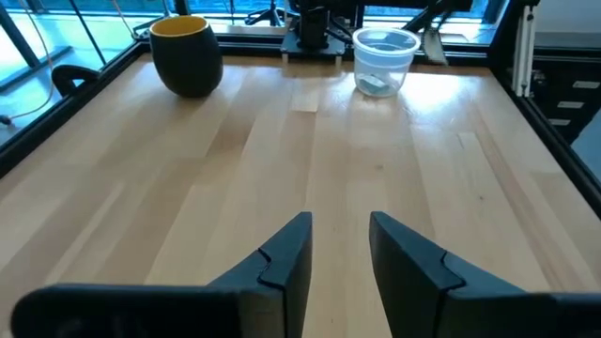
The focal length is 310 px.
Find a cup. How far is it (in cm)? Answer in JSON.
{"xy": [184, 46], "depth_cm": 44.0}
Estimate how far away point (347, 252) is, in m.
0.305
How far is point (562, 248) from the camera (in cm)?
30.9
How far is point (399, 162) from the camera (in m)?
0.399
